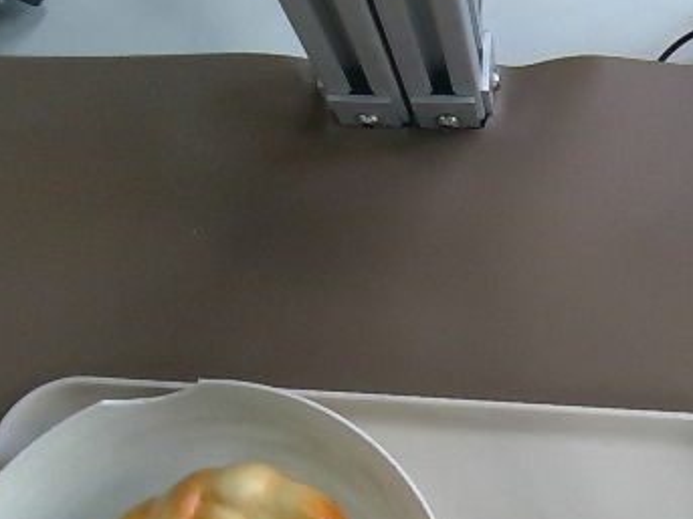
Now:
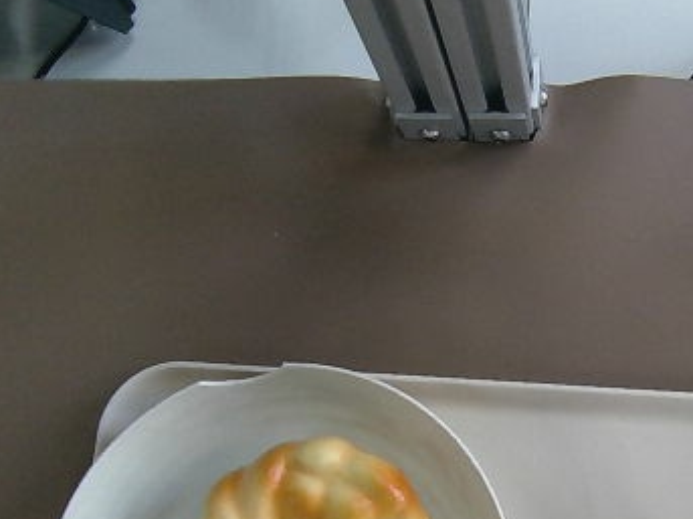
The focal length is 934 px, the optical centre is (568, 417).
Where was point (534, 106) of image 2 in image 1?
[484, 88]
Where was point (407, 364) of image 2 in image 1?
[344, 379]
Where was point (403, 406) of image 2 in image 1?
[335, 428]
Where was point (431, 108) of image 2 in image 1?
[368, 89]
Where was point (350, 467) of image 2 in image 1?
[275, 498]
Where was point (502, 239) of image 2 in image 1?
[449, 238]
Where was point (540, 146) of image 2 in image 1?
[492, 133]
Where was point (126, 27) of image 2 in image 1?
out of view
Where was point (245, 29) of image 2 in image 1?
[168, 2]
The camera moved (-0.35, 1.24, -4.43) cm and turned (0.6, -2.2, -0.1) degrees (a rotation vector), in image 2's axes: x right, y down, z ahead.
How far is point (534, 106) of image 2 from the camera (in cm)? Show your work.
In image 1: (484, 88)
Lens distortion: small
Corrected for the turn = (484, 88) rotated by (-0.6, 2.2, 0.1) degrees = (521, 100)
Parallax in x = 521 − 534 = -13 px
Pixels from centre = 521 − 568 = -47 px
Depth = (focal length × move right − pixels from centre × move ahead) / parallax = (934 × (-0.35) − (-47) × (-4.43)) / (-13) = (-326.9 − 208.21) / (-13) = -535.11 / (-13) = 41.2 cm
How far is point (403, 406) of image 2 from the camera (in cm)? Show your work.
In image 1: (335, 428)
Lens distortion: small
Corrected for the turn = (335, 428) rotated by (-0.6, 2.2, 0.1) degrees = (373, 437)
Parallax in y = 437 − 406 = 31 px
Pixels from centre = 437 − 417 = 20 px
Depth = (focal length × move down − pixels from centre × move ahead) / parallax = (934 × 1.24 − 20 × (-4.43)) / 31 = (1158.16 − (-88.6)) / 31 = 1246.76 / 31 = 40.2 cm
